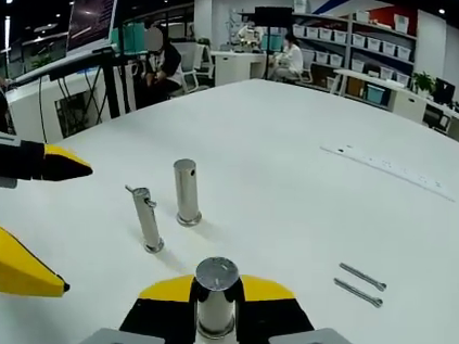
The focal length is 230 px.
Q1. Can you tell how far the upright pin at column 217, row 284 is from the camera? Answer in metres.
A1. It's about 0.095 m away.

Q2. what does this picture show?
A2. A gripper with yellow-tipped fingers is at a metal pin on a white table, with two more upright metal pins and two thin split pins nearby.

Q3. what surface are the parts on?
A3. A white tabletop.

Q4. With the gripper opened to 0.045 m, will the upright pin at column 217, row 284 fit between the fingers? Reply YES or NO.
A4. YES

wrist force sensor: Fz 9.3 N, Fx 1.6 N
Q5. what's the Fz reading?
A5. Fz is 9.3 N.

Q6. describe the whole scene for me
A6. Three metal pins stand on a white table, one between the gripper's yellow fingertips at the front and one with a smaller pin through its top. Two thin split pins lie to the right, and part of another yellow-tipped gripper shows at the left edge. Behind the table are people sitting, desks and shelves full of bins.

